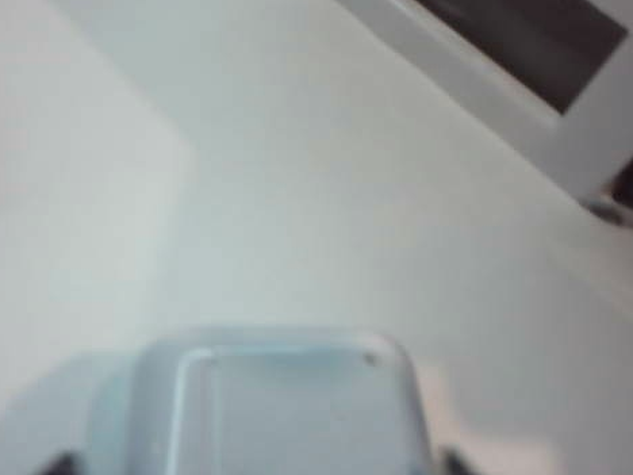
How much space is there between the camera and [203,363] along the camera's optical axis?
0.112m

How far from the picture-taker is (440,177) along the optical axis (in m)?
0.175

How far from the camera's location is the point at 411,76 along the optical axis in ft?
0.645

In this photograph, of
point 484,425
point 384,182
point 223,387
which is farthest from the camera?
point 384,182

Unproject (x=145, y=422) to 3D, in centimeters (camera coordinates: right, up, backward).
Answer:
(-2.9, -3.2, -10.6)

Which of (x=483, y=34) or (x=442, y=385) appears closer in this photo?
(x=442, y=385)

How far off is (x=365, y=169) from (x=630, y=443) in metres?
0.093

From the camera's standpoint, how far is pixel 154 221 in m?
0.148

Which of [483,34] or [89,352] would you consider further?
[483,34]

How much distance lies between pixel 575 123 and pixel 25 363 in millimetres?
147

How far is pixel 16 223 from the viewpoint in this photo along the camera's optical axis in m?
0.140

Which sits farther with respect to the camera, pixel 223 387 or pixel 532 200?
pixel 532 200

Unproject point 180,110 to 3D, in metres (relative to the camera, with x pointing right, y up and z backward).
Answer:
(-0.037, 0.035, -0.169)

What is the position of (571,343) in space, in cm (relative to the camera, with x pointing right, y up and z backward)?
(6.3, -2.6, -15.3)

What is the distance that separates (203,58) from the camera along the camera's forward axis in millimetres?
181

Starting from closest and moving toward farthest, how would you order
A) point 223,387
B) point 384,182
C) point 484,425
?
1. point 223,387
2. point 484,425
3. point 384,182

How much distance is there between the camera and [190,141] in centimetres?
16.3

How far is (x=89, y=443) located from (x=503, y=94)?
0.471ft

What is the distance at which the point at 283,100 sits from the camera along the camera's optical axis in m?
0.179

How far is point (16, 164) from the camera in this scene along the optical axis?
0.148 meters

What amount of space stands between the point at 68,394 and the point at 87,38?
0.343 ft

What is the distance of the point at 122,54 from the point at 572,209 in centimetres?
13.7

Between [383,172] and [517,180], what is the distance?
0.136 ft
